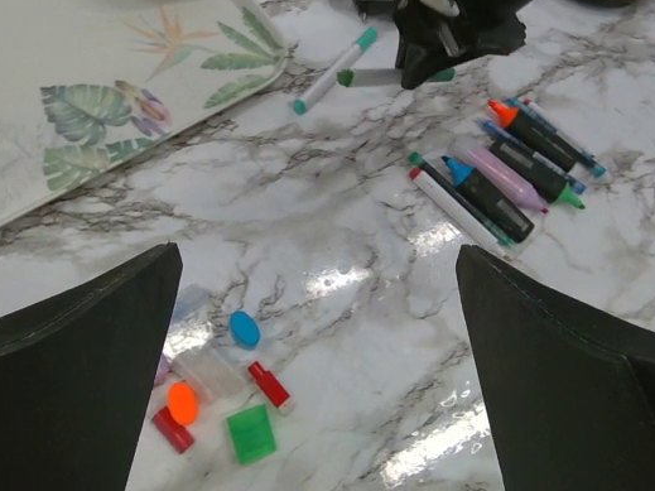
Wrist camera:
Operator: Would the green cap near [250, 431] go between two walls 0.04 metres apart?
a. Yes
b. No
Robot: a
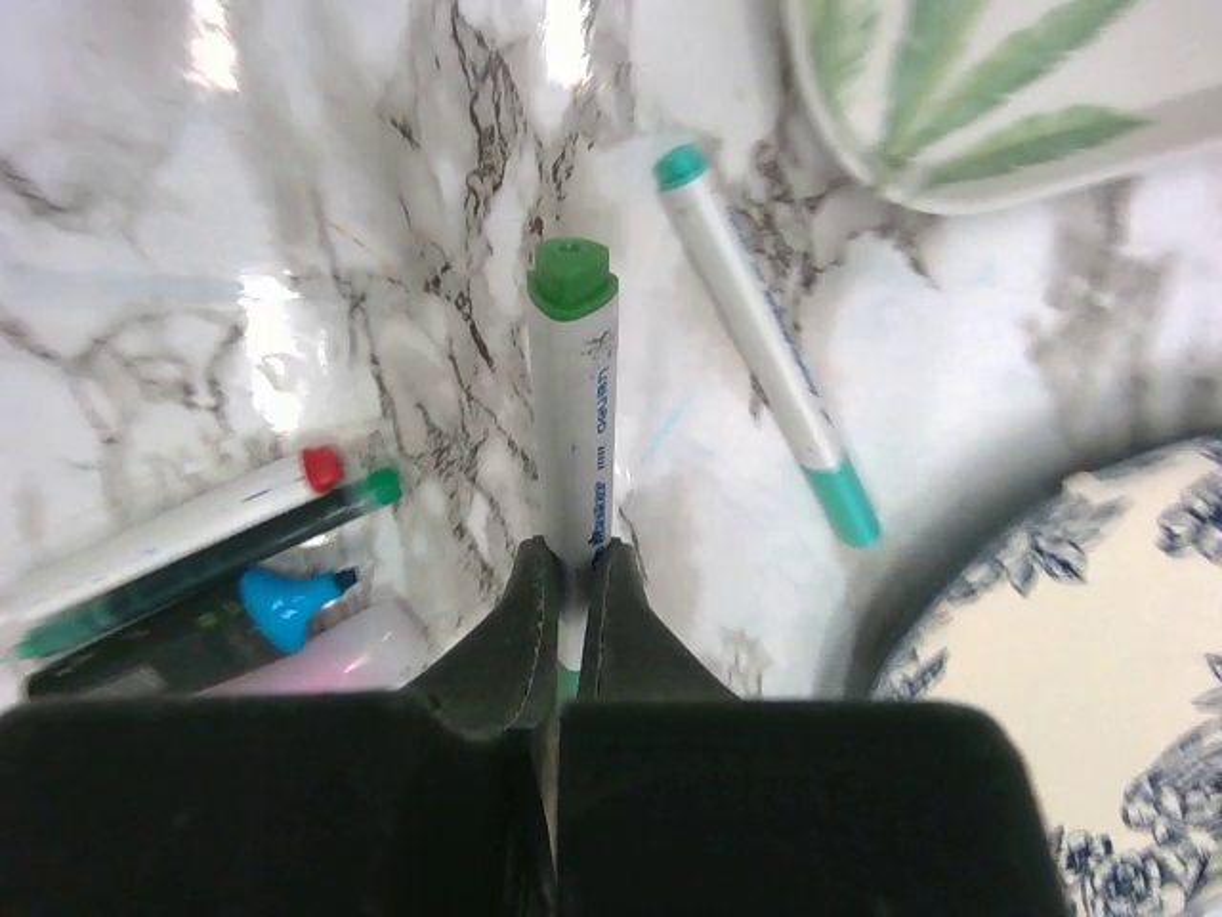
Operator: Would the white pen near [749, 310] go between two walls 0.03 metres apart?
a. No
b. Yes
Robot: b
